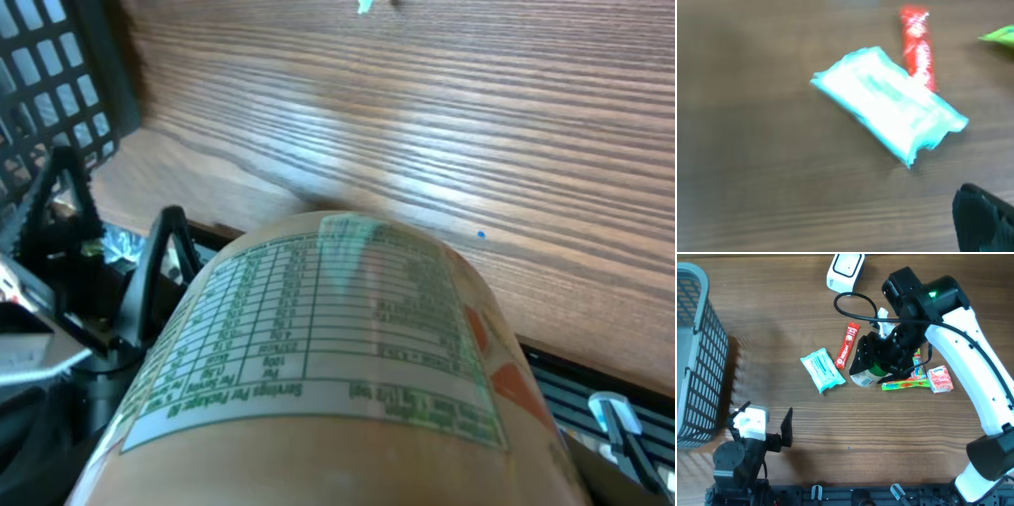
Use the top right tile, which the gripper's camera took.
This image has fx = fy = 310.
estimated depth of the red stick pack @ (917, 46) - 0.36 metres.
depth to the pale blue packet @ (889, 104) - 0.28 metres.
the pale blue packet @ (889, 104) size along longest axis - 0.12 metres.
